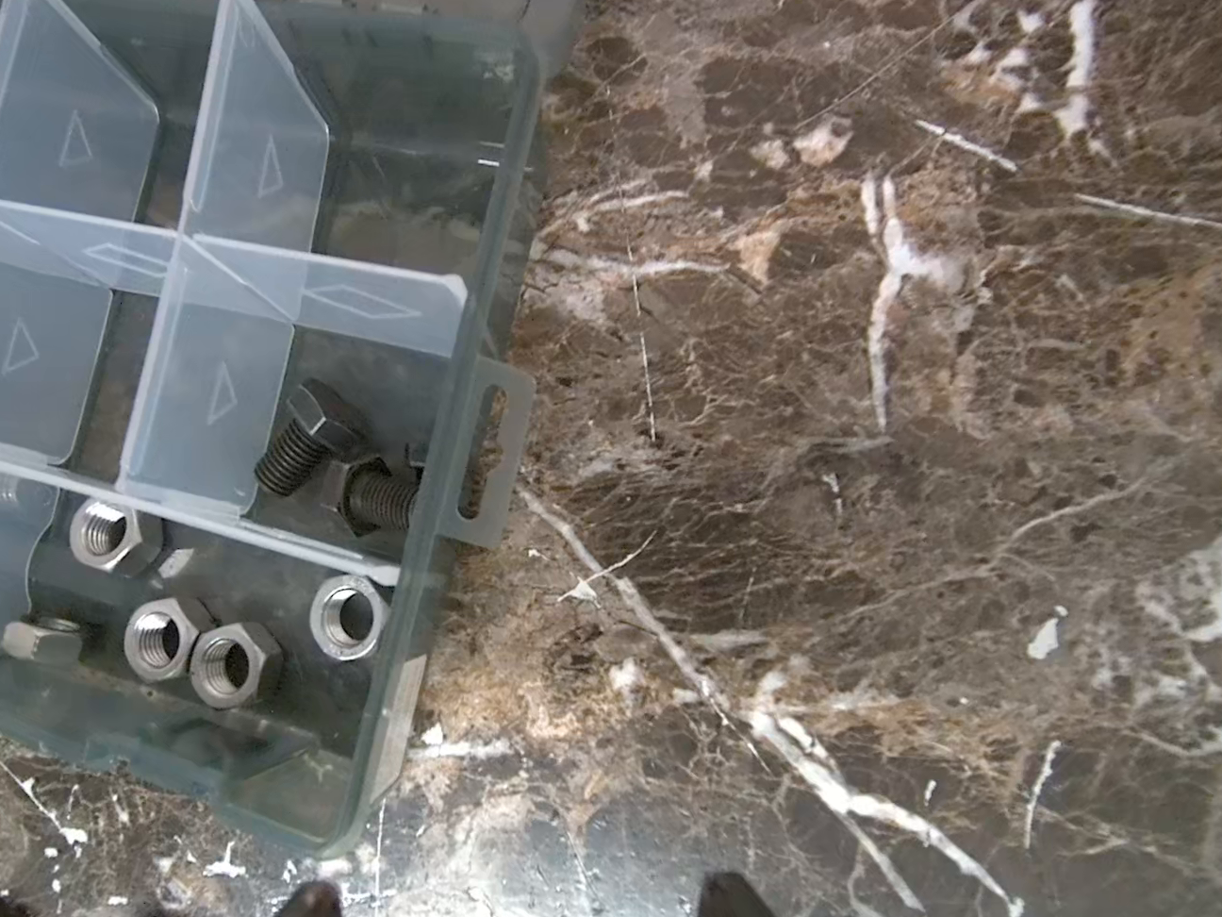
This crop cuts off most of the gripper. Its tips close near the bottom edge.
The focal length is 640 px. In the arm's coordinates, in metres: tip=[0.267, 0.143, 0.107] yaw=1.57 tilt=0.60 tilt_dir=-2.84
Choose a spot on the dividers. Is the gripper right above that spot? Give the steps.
Dividers: at (10, 341)
Where the gripper would land: (580, 763)
Offset right in the image: about -0.167 m
Offset up in the image: about 0.119 m
Image right, in the arm's axes = (cos(yaw), sin(yaw)) = (cos(1.57), sin(1.57)) = (0.001, 1.000)
Image up, in the arm's axes = (-sin(yaw), cos(yaw)) = (-1.000, 0.001)
Move = offset right * image right + offset up * image up = -0.167 * (0.001, 1.000) + 0.119 * (-1.000, 0.001) = (-0.119, -0.167) m
Target = tip + move = (0.267, 0.143) + (-0.119, -0.167) = (0.148, -0.024) m
Distance to move = sqrt((-0.119)^2 + (-0.167)^2) = 0.205 m
Lined up (within 0.02 m)? 0.205 >= 0.02, so no
